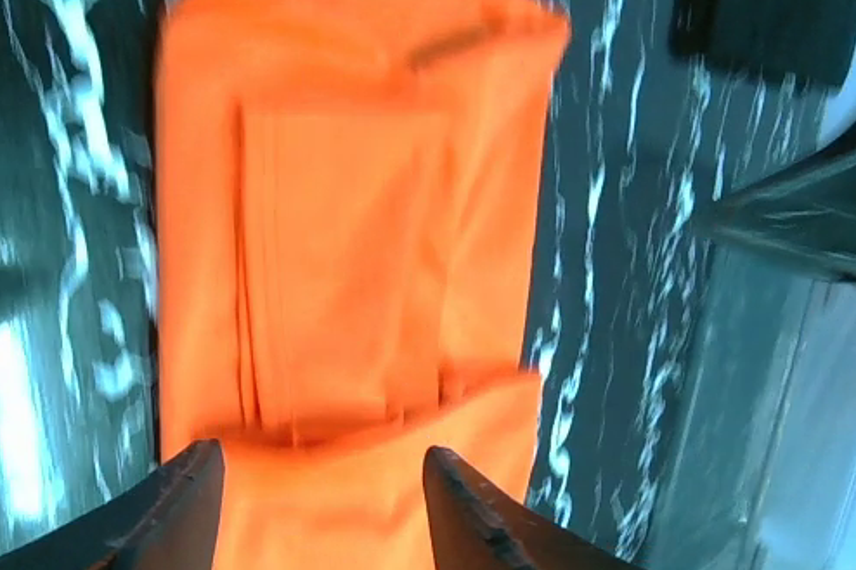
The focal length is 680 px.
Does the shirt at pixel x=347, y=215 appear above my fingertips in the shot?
Yes.
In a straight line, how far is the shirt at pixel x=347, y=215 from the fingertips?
Around 16.3 centimetres to the shirt at pixel x=347, y=215.
